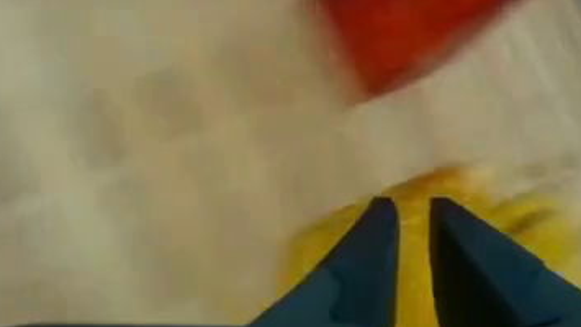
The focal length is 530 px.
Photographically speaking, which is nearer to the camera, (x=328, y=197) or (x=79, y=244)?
(x=79, y=244)

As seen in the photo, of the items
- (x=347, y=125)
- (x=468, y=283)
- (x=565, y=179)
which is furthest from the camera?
(x=565, y=179)

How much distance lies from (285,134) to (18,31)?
0.590ft

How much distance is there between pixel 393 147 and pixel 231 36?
155 mm

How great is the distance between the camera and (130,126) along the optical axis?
0.351 metres

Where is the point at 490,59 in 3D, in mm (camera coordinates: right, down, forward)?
(196, -102, 495)

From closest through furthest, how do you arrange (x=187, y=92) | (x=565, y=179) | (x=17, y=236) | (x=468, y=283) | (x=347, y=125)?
(x=468, y=283) < (x=17, y=236) < (x=187, y=92) < (x=347, y=125) < (x=565, y=179)

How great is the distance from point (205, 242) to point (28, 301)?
0.099m

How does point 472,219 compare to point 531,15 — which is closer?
point 472,219

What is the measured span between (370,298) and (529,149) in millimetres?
481

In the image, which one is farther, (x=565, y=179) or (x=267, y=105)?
(x=565, y=179)

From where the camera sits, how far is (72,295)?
0.320 m

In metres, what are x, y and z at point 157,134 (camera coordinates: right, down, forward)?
(-0.084, -0.019, 0.357)

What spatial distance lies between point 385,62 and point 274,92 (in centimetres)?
21.3

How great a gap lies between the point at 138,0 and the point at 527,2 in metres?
0.402

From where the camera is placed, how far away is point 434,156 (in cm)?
44.3

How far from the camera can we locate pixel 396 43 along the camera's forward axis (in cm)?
18.3

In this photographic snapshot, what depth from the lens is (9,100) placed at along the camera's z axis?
328 millimetres

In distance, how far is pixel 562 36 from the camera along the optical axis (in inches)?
21.56

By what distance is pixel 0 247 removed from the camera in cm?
31.1

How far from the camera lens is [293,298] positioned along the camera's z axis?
66mm

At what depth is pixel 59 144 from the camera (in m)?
0.334

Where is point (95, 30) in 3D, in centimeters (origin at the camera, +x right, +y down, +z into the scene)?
(-12.5, -8.7, 35.6)
